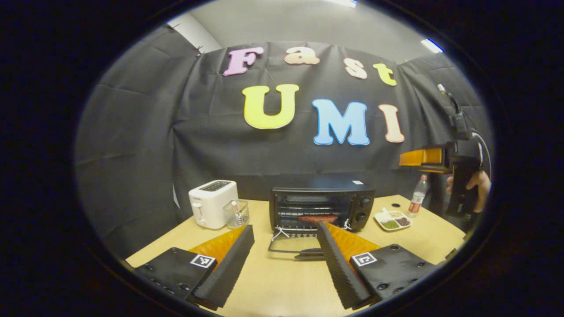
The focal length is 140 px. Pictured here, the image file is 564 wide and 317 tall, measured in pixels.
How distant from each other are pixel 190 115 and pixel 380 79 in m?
1.455

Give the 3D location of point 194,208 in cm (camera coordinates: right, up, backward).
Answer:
(-34.0, -20.5, -43.9)

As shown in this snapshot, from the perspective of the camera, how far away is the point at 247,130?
77.8 cm

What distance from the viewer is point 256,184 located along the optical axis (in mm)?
811

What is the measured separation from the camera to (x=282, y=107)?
76.6 centimetres

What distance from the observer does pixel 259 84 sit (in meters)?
0.759

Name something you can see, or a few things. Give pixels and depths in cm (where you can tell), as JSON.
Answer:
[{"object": "black electric oven", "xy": [321, 200], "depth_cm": 64.3}, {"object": "white toaster", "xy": [212, 203], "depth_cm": 44.4}, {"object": "small clear container", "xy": [235, 213]}, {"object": "plastic bottle", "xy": [416, 193]}, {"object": "wooden table", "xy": [282, 286]}]

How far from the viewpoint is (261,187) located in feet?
2.663

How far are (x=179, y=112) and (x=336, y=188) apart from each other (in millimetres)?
1057

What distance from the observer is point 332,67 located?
735 millimetres

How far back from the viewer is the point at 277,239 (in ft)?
1.404

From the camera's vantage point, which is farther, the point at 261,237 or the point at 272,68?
the point at 272,68

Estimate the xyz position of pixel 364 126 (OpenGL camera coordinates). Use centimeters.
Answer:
(51.0, 24.7, -75.3)

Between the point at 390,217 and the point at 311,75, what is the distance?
100.8 cm

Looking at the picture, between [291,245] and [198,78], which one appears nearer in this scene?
[291,245]

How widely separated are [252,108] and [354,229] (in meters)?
0.857

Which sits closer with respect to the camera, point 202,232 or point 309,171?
point 202,232

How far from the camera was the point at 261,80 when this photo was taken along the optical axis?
75.7 cm
